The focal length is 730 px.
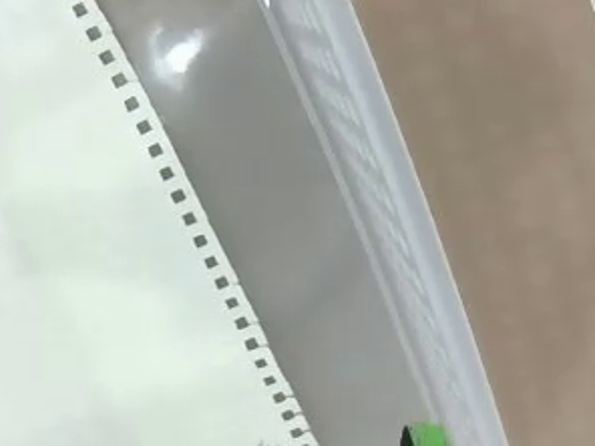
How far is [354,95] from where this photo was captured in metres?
0.152

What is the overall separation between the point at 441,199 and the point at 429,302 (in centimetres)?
8.0

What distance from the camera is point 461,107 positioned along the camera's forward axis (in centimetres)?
23.5

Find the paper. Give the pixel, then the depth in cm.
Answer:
[23,242], 23.3 cm

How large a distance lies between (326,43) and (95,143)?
0.103 meters

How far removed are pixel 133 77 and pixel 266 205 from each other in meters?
0.060

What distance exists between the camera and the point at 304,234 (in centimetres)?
24.3

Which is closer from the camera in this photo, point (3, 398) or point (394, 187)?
point (394, 187)

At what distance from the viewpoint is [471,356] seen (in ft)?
0.571

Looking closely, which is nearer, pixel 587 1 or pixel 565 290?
pixel 587 1

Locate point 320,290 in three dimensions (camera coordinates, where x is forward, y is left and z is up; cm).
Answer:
(25.1, -0.8, -2.3)

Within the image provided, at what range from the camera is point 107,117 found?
0.222 metres

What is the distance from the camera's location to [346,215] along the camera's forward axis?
243 millimetres

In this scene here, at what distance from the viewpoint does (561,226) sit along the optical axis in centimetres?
25.3

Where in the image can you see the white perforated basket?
(399, 284)

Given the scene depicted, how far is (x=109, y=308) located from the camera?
0.803 feet

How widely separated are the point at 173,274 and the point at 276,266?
3.5 cm

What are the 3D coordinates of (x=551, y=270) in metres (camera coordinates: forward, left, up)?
(0.258, -0.094, -0.017)
